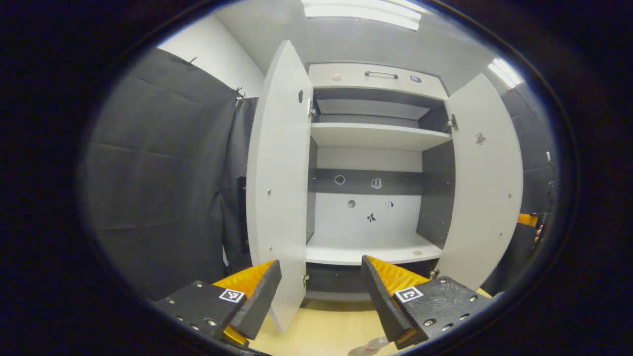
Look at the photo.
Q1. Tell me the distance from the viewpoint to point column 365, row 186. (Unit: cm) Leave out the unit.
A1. 68.8

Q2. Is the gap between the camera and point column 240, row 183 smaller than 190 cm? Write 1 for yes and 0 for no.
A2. 1

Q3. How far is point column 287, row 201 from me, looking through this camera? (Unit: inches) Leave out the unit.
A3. 11.8

